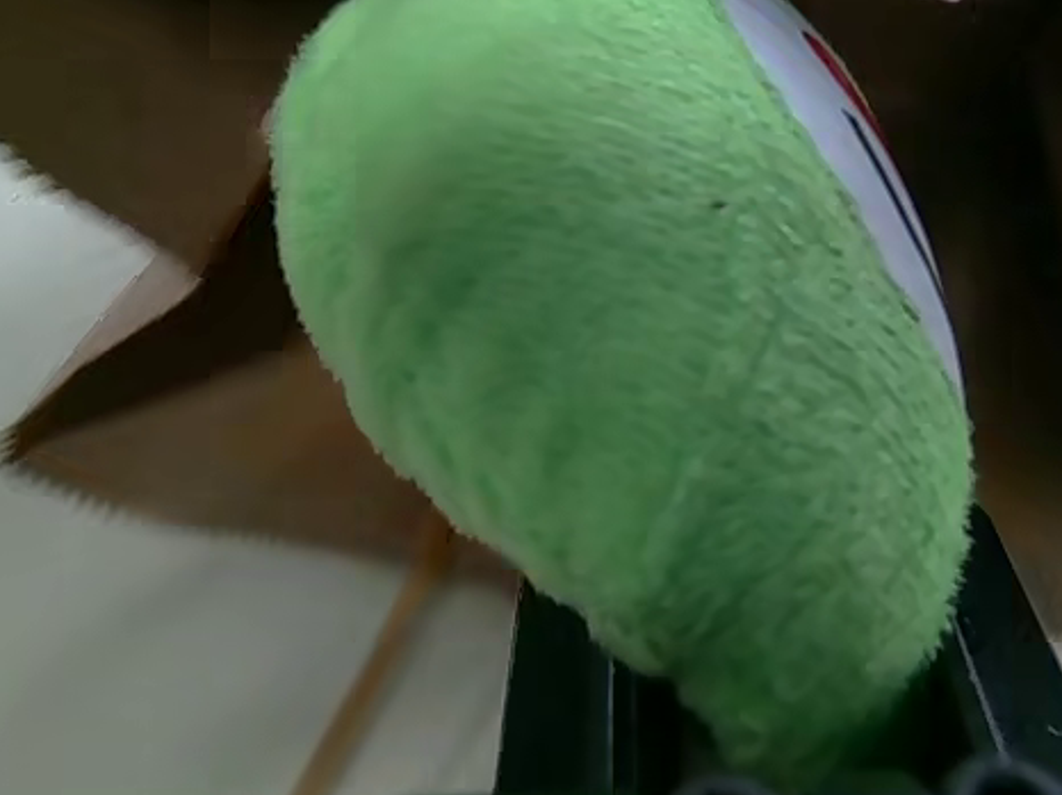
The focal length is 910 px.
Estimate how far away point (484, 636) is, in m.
0.146
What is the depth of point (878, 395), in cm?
5.7
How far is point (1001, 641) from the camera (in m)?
0.064
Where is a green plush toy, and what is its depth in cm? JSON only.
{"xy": [609, 267], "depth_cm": 5.6}
